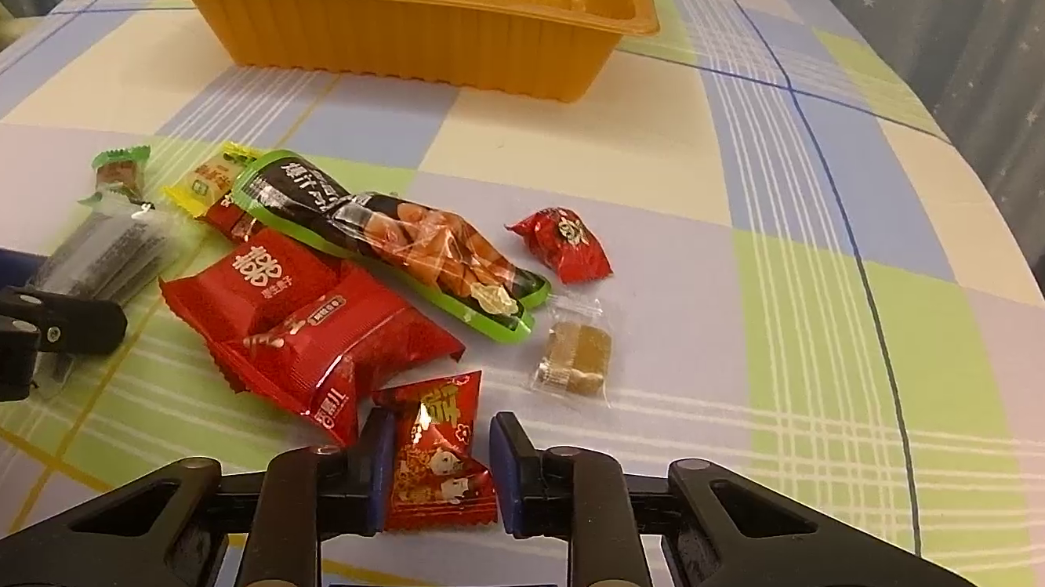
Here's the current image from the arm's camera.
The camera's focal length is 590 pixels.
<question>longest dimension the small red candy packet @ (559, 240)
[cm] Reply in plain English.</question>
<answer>About 3.5 cm.</answer>
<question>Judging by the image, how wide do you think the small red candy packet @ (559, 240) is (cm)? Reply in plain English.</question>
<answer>Close to 2.1 cm.</answer>
